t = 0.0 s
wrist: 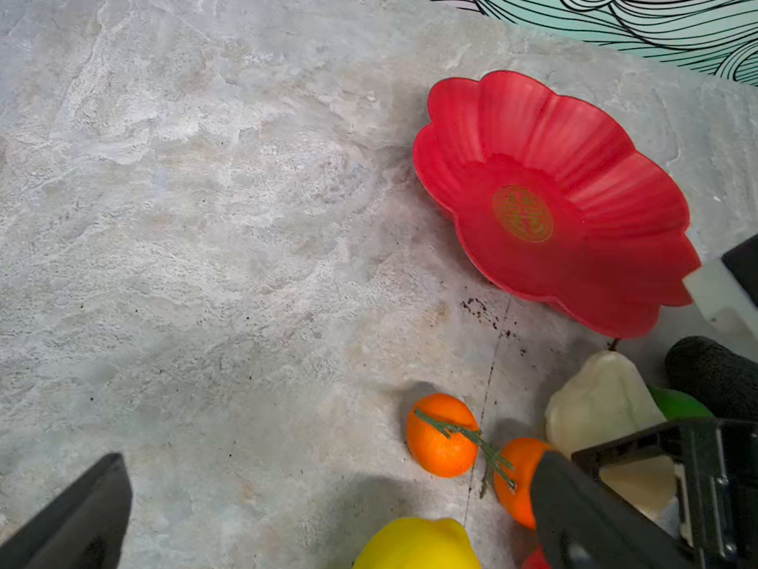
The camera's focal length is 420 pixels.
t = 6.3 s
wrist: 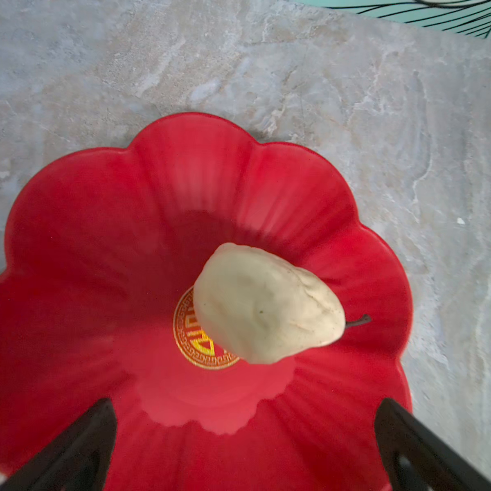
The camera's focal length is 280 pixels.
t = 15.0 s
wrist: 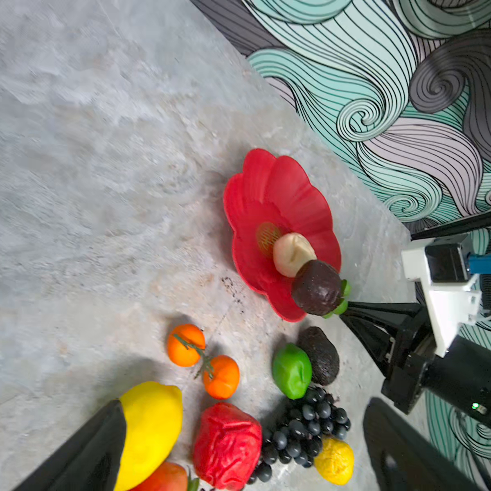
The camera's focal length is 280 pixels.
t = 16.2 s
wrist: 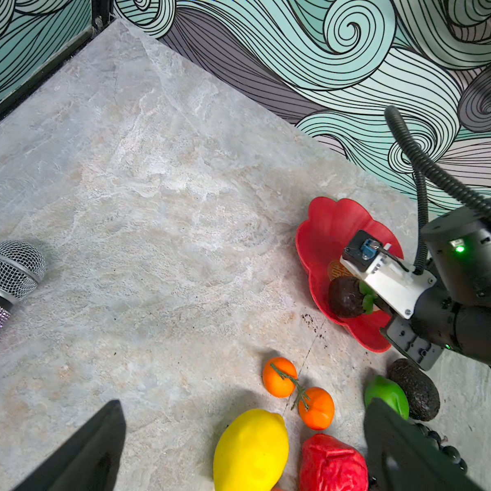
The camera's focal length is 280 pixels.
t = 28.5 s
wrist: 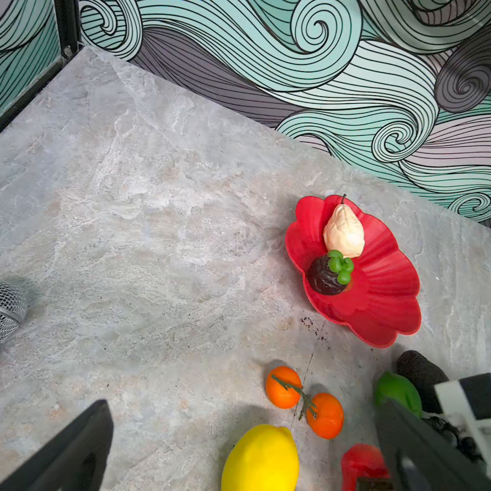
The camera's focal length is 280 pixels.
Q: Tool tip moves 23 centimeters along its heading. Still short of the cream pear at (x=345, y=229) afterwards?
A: yep
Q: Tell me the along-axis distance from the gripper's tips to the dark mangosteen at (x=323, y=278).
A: About 28.3 centimeters along the axis.
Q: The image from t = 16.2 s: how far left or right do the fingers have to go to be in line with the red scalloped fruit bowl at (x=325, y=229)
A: It comes to 15.3 centimeters right.
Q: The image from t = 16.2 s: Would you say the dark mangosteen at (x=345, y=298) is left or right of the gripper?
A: Right for the dark mangosteen at (x=345, y=298).
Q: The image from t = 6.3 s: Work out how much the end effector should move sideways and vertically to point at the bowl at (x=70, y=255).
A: 10.2 centimeters left and 1.2 centimeters up, then it's aligned.
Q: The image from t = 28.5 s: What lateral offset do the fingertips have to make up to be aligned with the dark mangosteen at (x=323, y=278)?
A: 12.0 centimeters right, roughly.
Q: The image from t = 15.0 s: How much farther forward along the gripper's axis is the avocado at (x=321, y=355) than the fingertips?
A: 23.6 centimeters.
